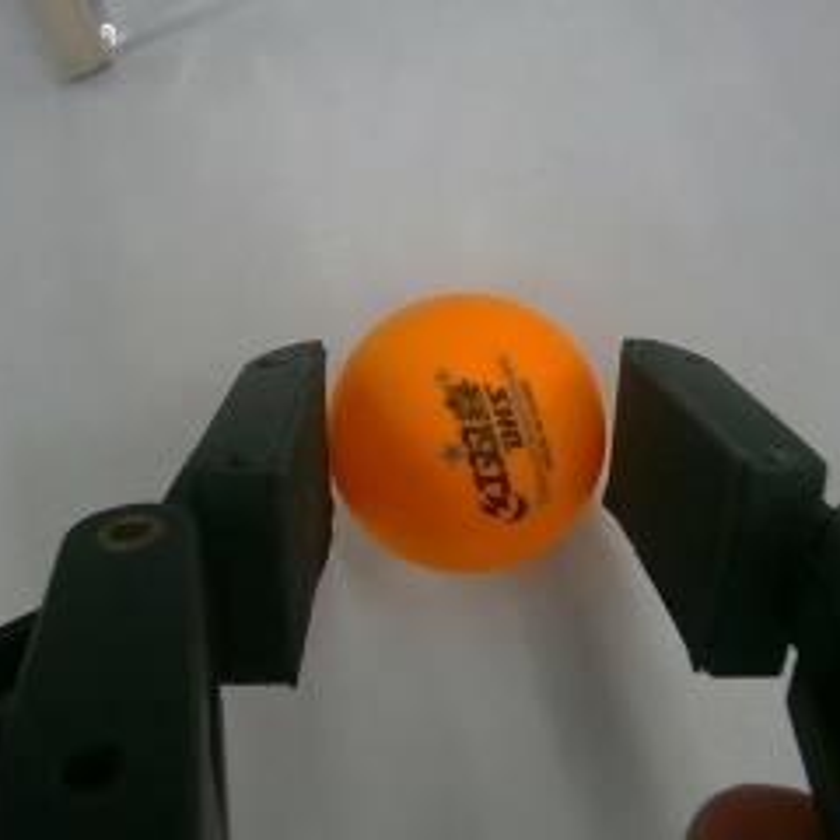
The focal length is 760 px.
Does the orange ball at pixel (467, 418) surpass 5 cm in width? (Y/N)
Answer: N
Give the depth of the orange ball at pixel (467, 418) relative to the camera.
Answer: 9.3 cm
